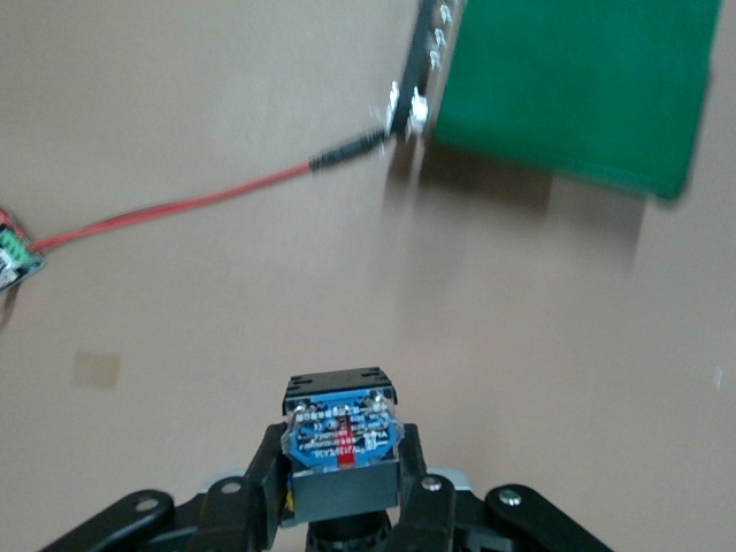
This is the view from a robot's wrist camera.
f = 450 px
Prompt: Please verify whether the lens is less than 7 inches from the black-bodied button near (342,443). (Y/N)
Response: Y

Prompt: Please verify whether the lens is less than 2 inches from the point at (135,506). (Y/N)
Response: N

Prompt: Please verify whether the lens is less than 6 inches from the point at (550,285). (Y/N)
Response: N

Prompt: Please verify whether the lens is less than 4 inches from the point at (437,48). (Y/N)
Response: N

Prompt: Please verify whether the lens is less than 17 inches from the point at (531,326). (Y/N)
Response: Y

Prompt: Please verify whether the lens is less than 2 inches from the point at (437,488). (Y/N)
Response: N

